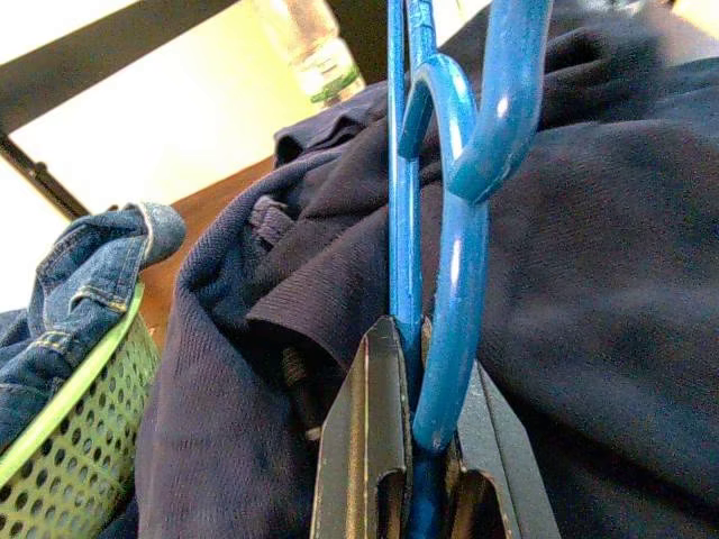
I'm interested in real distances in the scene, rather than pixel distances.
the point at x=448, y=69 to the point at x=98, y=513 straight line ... 297 mm.
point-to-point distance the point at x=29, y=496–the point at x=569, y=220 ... 266 mm.
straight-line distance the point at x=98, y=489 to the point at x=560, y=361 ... 265 mm.
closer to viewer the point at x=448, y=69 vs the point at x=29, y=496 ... The point at x=448, y=69.
